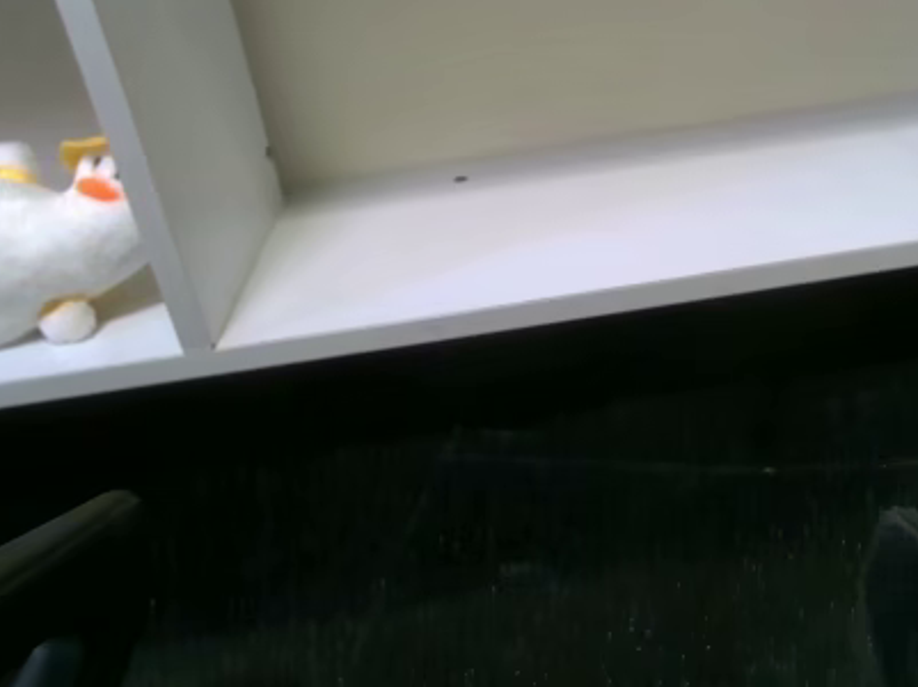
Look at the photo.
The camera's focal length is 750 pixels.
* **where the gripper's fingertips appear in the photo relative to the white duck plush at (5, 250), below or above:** below
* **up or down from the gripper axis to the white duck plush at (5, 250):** down
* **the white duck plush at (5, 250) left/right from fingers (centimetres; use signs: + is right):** -21.4
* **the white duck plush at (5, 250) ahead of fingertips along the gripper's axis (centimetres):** 20.3
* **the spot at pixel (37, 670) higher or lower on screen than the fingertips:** lower
